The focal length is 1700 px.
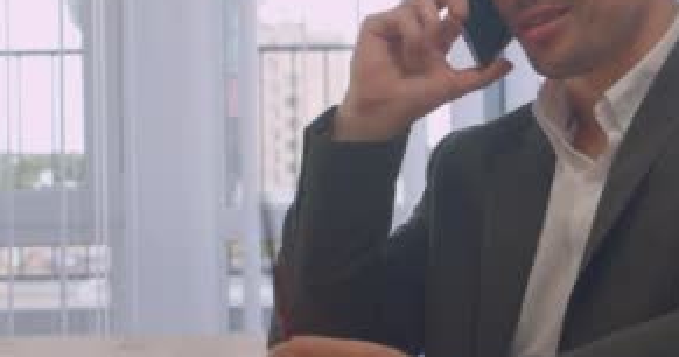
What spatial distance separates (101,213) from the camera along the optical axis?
3174mm

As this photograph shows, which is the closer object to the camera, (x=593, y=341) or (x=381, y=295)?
(x=593, y=341)

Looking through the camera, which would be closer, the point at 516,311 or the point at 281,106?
the point at 516,311

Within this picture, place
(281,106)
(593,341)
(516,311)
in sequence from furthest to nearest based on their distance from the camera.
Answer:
(281,106)
(516,311)
(593,341)

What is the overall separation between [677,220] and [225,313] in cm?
179

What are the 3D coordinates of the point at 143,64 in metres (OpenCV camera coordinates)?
(-0.37, -0.22, 3.21)

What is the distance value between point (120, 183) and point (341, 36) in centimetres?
49

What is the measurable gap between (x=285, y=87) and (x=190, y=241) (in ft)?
1.14

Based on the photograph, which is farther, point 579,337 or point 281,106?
point 281,106

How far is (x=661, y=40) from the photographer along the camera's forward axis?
183 cm

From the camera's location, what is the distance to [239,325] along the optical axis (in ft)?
10.6

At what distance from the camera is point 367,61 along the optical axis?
1.78 meters

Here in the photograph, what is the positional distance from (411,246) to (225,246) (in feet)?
4.64

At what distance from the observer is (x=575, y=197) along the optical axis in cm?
178

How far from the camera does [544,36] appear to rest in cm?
182

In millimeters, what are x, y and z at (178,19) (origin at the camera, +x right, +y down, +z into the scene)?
(-304, -300, 3218)

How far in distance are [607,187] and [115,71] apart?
172 cm

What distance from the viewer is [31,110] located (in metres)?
3.16

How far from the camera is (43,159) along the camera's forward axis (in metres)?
3.17

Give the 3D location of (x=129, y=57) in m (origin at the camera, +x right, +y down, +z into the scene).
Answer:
(-0.39, -0.22, 3.16)

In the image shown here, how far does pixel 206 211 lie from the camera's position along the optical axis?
10.6ft

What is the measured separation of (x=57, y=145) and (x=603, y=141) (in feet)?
5.12

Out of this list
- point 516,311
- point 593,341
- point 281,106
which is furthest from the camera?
point 281,106
